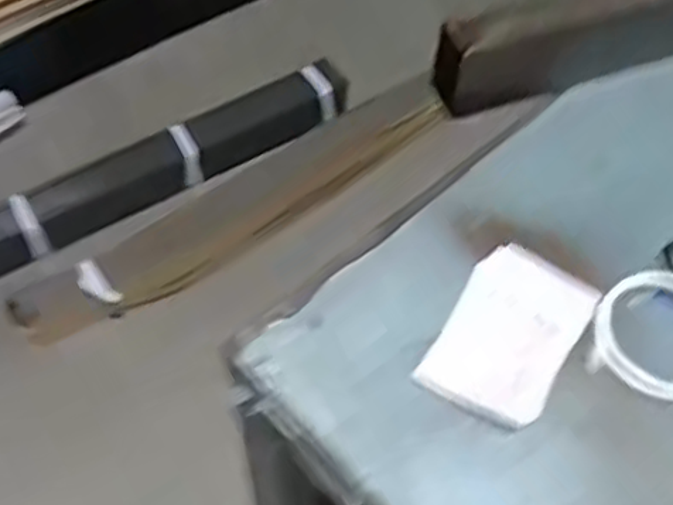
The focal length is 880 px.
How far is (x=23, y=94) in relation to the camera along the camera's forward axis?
6.001 feet

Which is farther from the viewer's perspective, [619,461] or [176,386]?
[176,386]

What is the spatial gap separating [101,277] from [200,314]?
0.644 ft

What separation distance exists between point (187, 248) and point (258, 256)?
0.429 feet

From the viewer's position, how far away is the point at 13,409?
62.84 inches

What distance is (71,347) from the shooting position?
5.142ft

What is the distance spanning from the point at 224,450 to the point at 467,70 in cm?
104.5

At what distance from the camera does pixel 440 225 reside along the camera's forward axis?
65.1 centimetres

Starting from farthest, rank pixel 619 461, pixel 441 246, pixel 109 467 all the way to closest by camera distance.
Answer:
pixel 109 467, pixel 441 246, pixel 619 461

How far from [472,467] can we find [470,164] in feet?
0.79

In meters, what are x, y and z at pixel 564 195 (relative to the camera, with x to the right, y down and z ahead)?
(0.172, -0.043, 0.663)

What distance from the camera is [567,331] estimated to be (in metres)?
0.61

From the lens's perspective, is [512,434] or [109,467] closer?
[512,434]

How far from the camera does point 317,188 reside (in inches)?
67.99

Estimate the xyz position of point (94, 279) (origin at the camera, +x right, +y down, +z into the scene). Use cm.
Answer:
(-40.8, 4.5, 149.2)

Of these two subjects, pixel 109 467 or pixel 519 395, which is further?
pixel 109 467

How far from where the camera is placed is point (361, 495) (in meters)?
0.56

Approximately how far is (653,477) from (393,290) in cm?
21.2

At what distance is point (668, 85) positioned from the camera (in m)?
0.72

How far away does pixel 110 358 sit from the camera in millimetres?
1589

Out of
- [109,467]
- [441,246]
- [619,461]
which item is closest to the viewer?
[619,461]

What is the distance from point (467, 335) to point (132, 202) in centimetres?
118.4

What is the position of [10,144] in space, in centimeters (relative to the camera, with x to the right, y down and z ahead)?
(-67.7, -22.3, 184.7)
